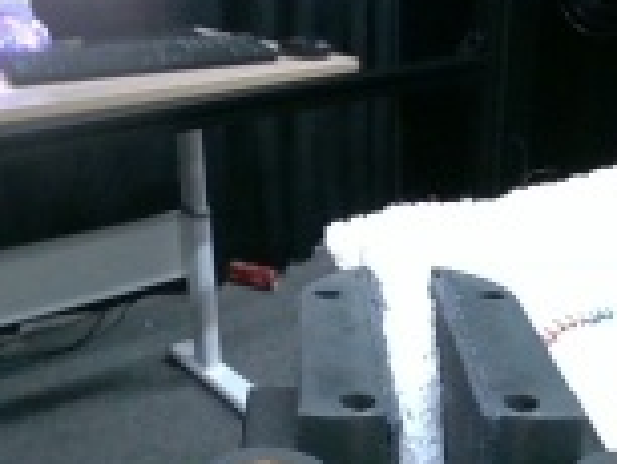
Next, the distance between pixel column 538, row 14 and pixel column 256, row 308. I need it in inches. I get 43.5 inches.
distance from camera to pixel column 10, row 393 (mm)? I'd estimate 1888 millimeters.
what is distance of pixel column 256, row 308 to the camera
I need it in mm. That's 2258 millimeters.
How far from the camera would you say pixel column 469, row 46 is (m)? That's 1.468 meters.
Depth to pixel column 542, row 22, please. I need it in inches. 58.6 inches.
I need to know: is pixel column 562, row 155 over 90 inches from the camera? No
